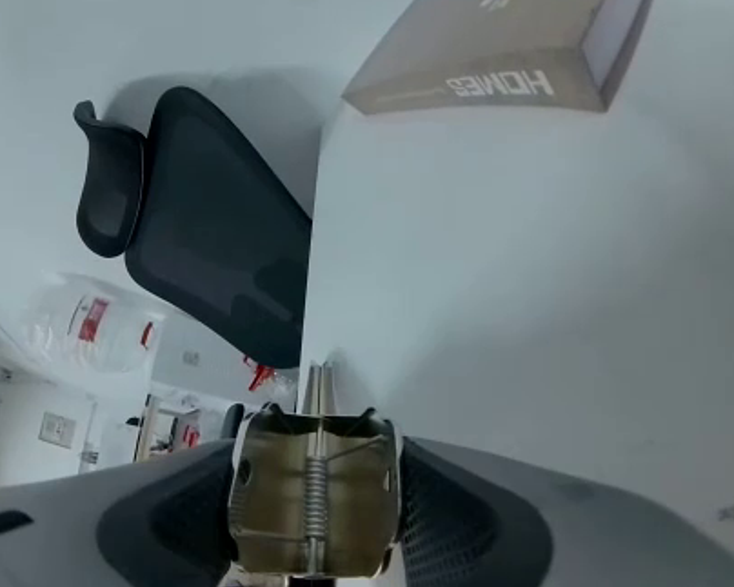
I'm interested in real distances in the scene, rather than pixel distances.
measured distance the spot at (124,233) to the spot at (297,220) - 43.3cm
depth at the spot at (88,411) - 324.9cm
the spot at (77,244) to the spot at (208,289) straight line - 59.0cm
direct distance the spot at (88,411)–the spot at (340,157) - 631.1cm
